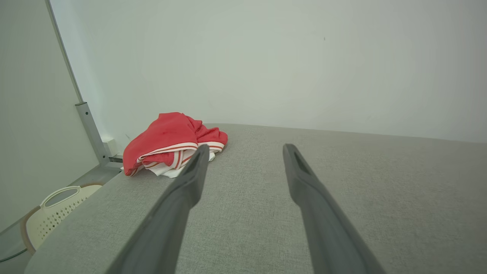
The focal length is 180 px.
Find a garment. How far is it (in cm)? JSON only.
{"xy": [167, 142], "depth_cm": 34.9}
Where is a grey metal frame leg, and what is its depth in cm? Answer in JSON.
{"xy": [91, 133], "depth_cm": 85.9}
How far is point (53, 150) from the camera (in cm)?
72.0
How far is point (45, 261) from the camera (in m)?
0.23
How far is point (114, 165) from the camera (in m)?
0.97
